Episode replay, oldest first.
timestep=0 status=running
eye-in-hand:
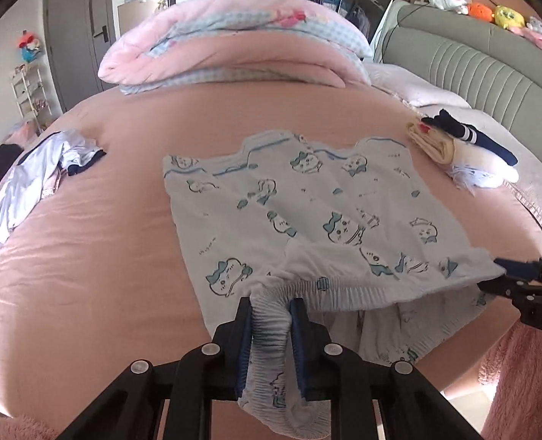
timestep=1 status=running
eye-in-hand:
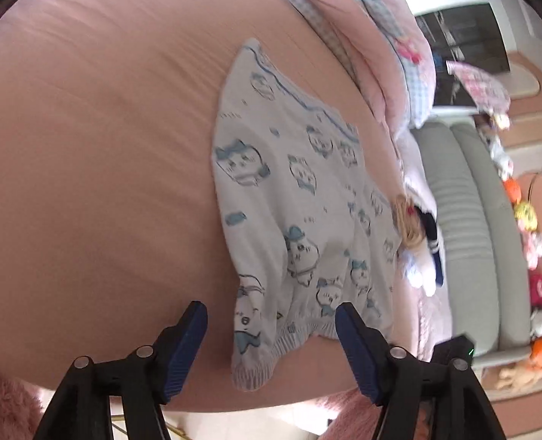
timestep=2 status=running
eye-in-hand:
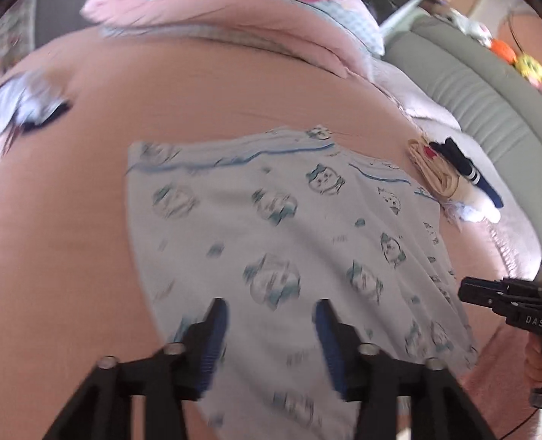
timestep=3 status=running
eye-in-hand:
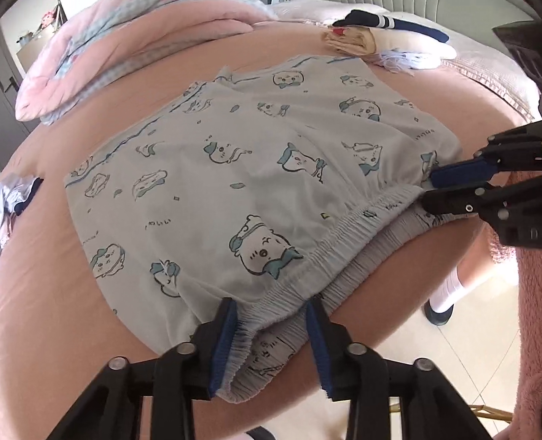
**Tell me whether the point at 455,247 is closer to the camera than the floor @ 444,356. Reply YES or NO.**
YES

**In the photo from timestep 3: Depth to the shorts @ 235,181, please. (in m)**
The camera is 0.172 metres from the shorts @ 235,181.

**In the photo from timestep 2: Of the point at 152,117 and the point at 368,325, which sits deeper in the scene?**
Looks like the point at 152,117.

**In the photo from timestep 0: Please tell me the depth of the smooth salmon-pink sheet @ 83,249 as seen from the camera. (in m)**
Maybe 0.218 metres.

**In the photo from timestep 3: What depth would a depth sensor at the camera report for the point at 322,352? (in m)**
Around 0.074 metres.

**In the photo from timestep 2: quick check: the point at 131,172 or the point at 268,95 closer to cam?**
The point at 131,172 is closest.

